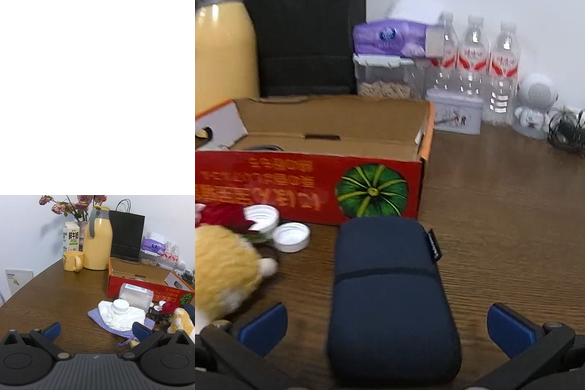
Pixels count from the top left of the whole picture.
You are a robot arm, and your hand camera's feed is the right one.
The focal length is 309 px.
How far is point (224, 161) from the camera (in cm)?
24.4
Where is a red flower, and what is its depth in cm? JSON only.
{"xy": [227, 217], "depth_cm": 19.8}
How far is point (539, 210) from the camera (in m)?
0.316
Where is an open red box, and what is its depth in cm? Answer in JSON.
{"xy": [288, 186], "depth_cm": 25.2}
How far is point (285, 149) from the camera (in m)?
0.424
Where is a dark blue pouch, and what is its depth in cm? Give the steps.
Position in the image: (390, 290)
Opposite edges: (331, 302), (447, 302)
Size in the image = 447 - 331 = 116 px
Actual size ≈ 6.9 cm
Depth = focal length × actual size / size in the image = 309 × 6.9 / 116 = 18.4 cm
